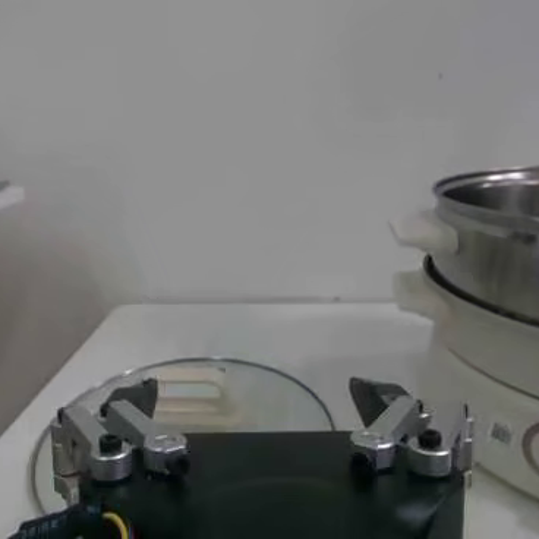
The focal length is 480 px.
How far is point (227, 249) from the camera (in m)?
0.757
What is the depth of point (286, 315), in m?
0.719
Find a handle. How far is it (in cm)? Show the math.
Location: (422, 233)
Edge pixels: (391, 231), (456, 231)
Apparent size = 456 − 391 = 65 px
Real size ≈ 4.9 cm
Distance from the camera = focal length × real size / apparent size = 480 × 4.9 / 65 = 36.2 cm
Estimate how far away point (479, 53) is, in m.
0.621
